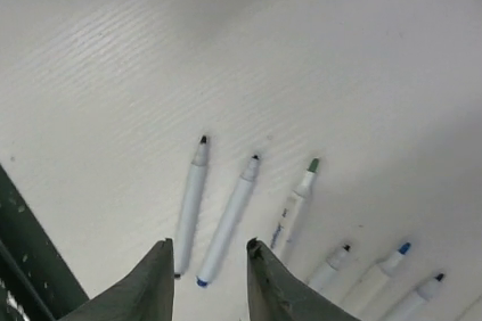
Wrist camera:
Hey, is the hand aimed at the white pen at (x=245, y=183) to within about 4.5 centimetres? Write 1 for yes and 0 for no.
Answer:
0
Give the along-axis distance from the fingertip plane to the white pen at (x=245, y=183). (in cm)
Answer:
7.8
